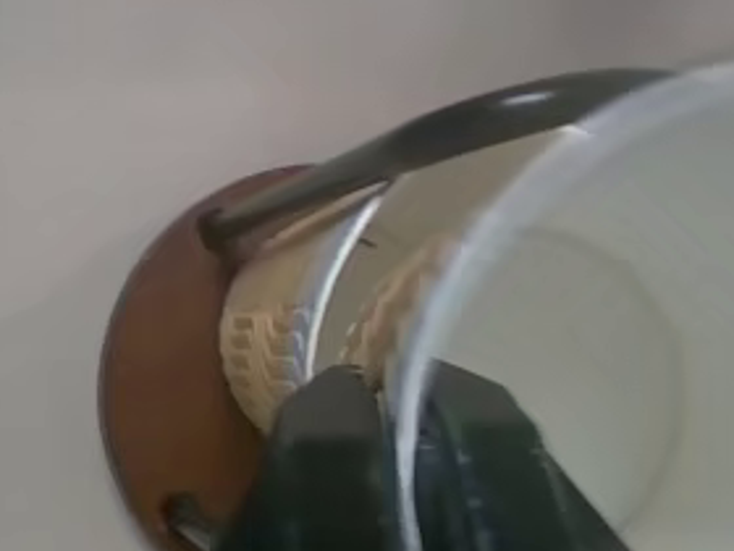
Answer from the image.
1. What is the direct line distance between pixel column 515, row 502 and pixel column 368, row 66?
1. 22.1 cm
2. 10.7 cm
1.
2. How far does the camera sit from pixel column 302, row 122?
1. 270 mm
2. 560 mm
1.
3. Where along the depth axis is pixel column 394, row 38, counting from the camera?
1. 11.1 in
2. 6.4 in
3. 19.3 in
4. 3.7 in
1.
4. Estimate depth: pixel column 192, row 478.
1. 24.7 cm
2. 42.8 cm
1.
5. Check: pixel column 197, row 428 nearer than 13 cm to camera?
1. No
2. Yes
1.
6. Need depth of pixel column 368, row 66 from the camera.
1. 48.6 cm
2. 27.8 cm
2.
